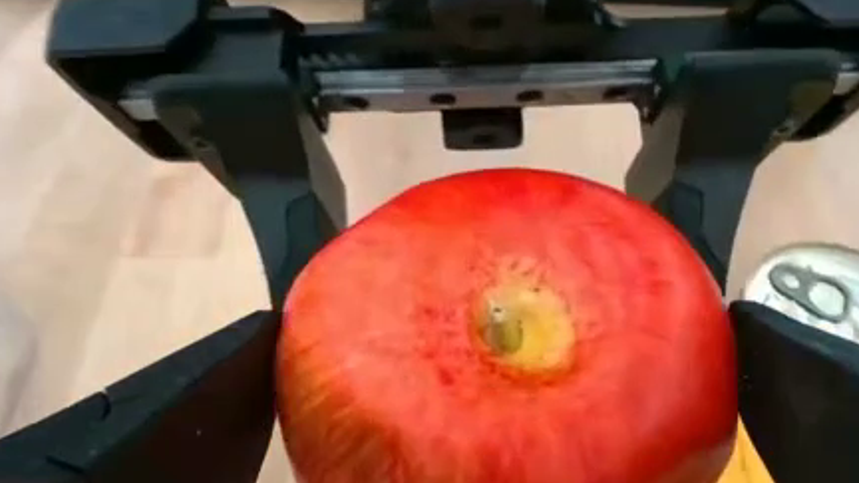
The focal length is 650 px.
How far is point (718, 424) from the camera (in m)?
0.089
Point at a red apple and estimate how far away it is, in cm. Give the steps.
Position in the image: (508, 350)
Edges: (277, 367), (734, 367)
Apparent size = 734 − 277 = 457 px
Physical size ≈ 6.7 cm
Depth = focal length × physical size / apparent size = 650 × 6.7 / 457 = 9.5 cm
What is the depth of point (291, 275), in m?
0.130
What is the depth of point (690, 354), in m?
0.089
